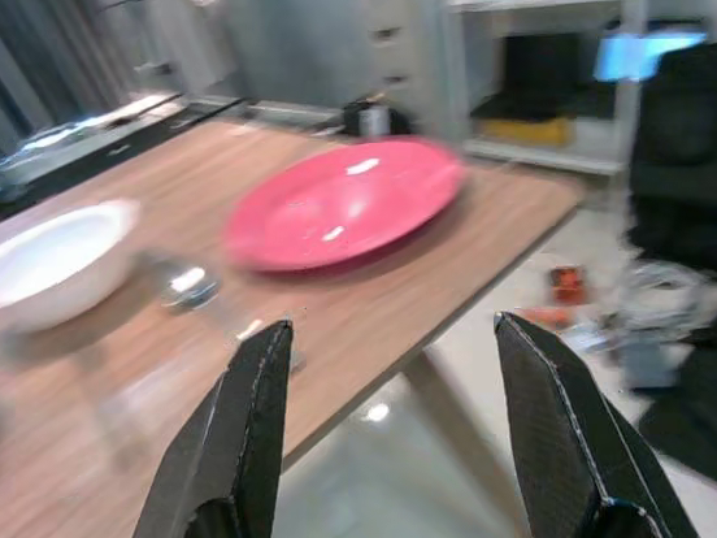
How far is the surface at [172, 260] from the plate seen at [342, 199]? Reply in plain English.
Straight-line distance, the surface at [172, 260] to the plate seen at [342, 199]: 6.5 in.
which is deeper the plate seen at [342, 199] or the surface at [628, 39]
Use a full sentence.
Of the plate seen at [342, 199] and the surface at [628, 39], the one farther from the camera is the surface at [628, 39].
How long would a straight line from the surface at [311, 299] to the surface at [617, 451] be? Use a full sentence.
The real-world distance between the surface at [311, 299] and the surface at [617, 451] is approximately 12.1 in.
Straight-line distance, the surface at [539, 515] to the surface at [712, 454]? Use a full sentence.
Between the surface at [539, 515] and the surface at [712, 454], the distance is 38.2 in.
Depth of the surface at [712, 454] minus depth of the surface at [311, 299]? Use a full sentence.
Along the optical axis, the surface at [712, 454] is offset behind the surface at [311, 299] by 18.8 in.
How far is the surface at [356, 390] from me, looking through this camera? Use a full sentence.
The depth of the surface at [356, 390] is 11.4 in.
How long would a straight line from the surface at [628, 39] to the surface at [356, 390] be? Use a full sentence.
The vector from the surface at [628, 39] to the surface at [356, 390] has a length of 47.8 in.
